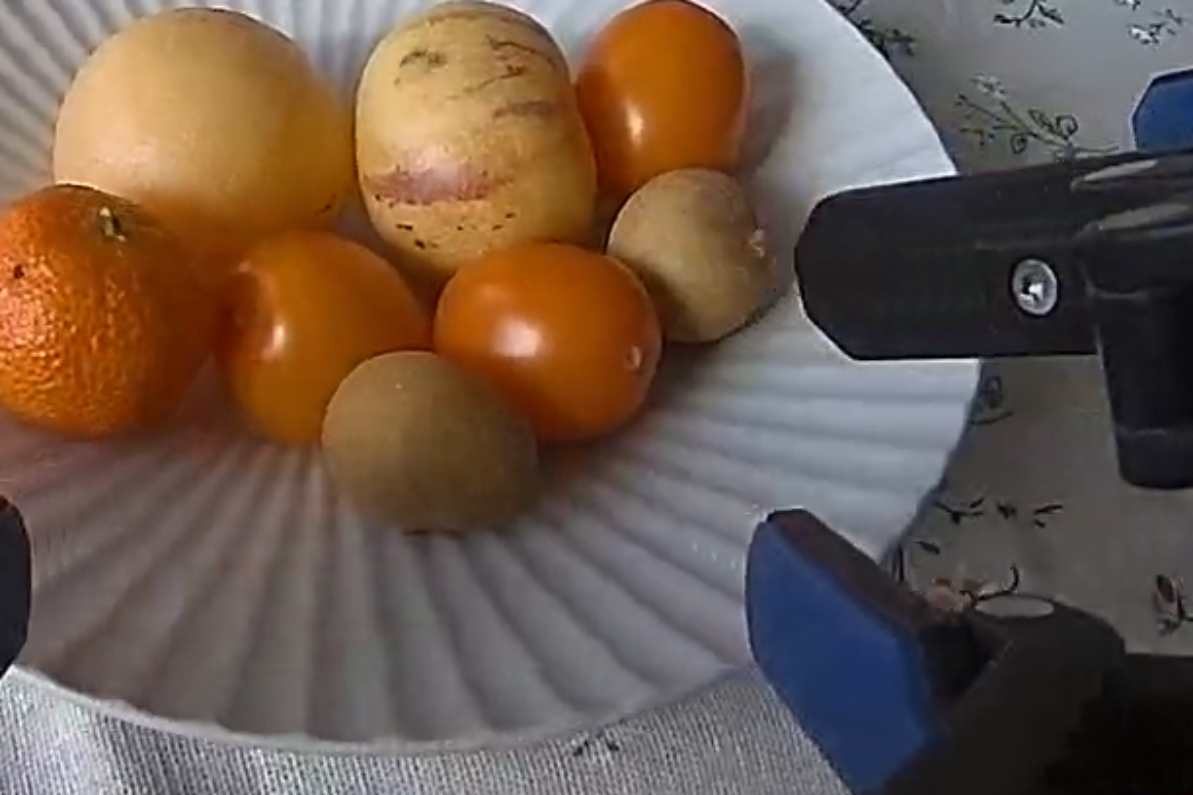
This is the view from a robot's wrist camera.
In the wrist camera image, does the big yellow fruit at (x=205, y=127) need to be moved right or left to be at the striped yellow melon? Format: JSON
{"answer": "right"}

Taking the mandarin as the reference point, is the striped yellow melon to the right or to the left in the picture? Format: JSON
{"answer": "right"}

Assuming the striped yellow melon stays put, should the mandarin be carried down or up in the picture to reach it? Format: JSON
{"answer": "up"}

